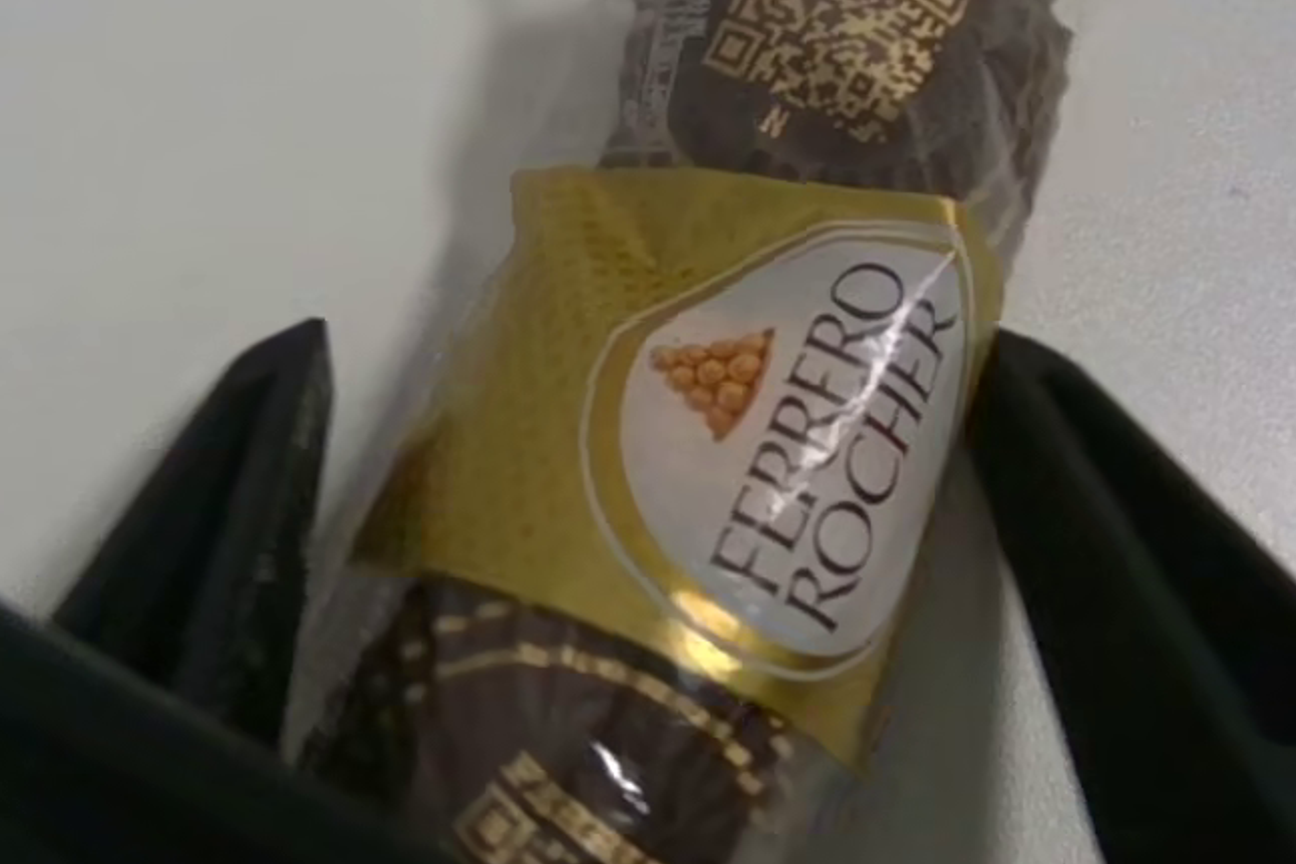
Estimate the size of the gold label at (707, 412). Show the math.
Actual span ≈ 3.8 cm
Edges: (615, 634), (803, 184)
Span in the image = √((803 - 615)² + (634 - 184)²) = 488 px
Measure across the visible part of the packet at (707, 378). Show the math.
Actual span ≈ 3.8 cm
Edges: (488, 297), (943, 467)
Span in the image = √((943 - 488)² + (467 - 297)²) = 486 px
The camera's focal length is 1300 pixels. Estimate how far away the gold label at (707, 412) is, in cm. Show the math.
Depth = focal length × actual span / span in the image = 1300 × 3.8 / 488 = 10.1 cm
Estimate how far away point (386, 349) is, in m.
0.137
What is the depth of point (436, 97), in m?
0.146
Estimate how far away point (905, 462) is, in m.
0.098
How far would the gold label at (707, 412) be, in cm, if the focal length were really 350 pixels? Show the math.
Depth = focal length × actual span / span in the image = 350 × 3.8 / 488 = 2.7 cm
